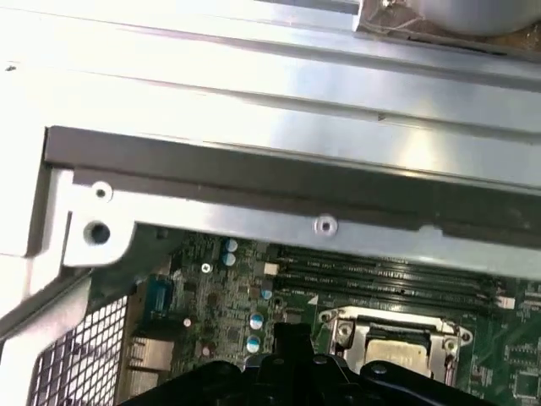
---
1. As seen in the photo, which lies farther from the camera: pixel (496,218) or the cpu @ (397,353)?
cpu @ (397,353)
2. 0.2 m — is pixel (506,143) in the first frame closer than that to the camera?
no
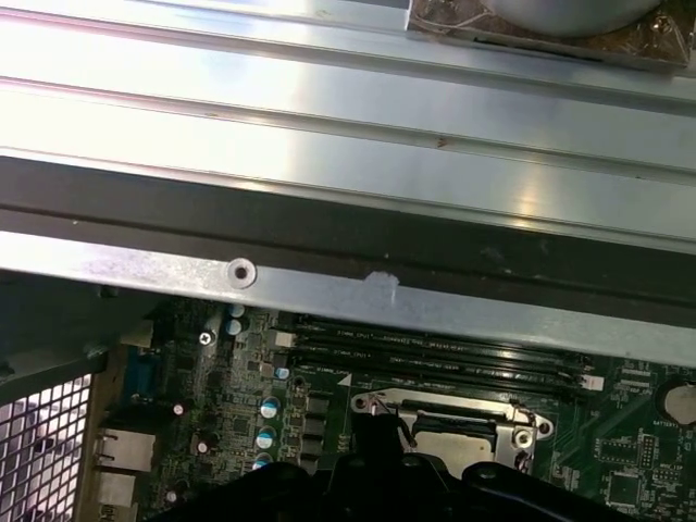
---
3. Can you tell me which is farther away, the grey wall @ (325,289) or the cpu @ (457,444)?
cpu
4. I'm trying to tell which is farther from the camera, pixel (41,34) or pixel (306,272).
pixel (41,34)
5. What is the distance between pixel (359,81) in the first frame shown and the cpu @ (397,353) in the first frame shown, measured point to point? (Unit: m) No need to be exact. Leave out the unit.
0.19
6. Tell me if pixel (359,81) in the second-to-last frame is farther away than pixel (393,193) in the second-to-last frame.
yes
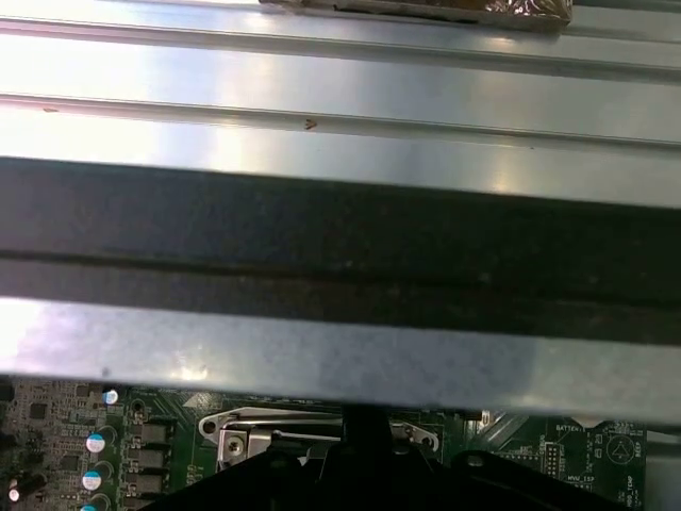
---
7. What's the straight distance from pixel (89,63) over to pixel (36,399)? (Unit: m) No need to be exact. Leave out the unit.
0.16
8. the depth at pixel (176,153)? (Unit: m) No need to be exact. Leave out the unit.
0.21
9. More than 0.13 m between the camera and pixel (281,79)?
yes
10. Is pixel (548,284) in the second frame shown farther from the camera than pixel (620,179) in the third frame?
no
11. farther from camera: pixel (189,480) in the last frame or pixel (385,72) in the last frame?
pixel (385,72) in the last frame
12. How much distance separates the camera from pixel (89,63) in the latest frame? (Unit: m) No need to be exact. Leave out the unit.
0.21
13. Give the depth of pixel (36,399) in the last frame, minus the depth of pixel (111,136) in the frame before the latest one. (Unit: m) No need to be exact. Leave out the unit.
-0.06
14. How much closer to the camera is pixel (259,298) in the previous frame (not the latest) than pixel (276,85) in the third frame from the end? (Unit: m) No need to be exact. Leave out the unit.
0.18
